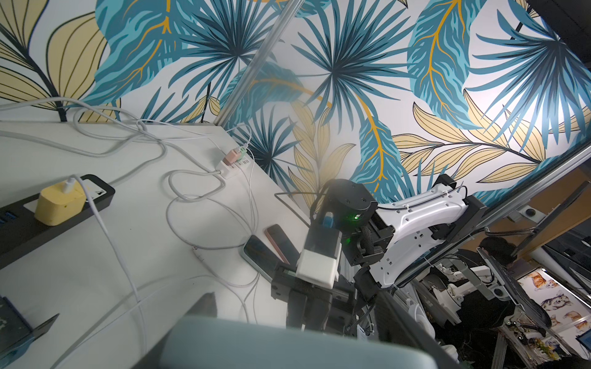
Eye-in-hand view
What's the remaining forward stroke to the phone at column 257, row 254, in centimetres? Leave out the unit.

32

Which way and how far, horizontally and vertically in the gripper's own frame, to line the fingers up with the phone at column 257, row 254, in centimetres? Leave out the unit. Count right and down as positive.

[-9, 29]

